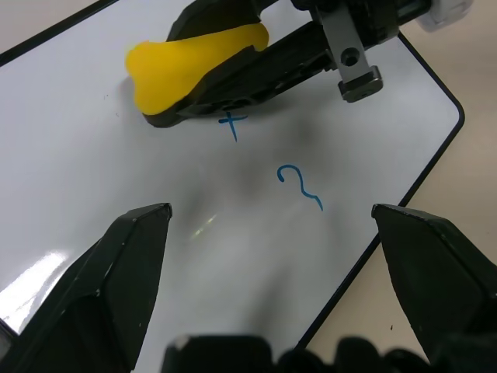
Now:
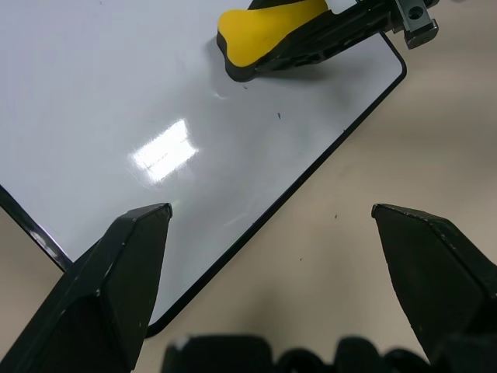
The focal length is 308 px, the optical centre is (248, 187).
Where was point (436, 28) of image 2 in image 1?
moved
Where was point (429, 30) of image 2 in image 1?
moved
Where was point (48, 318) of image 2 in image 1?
on the gripper
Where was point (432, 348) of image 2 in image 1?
on the gripper
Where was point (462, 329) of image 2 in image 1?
on the gripper
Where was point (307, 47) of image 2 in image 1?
moved
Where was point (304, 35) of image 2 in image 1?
moved
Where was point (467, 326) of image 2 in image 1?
on the gripper
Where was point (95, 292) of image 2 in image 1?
on the gripper
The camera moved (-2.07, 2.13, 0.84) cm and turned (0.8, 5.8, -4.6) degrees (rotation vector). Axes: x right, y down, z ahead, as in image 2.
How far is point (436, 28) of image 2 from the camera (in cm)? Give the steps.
Same point in image 1: it moved, so can't triangulate
Depth by eye ≈ 14.3 cm
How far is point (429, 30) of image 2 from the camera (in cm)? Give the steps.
Same point in image 1: it moved, so can't triangulate
Depth by eye ≈ 14.4 cm
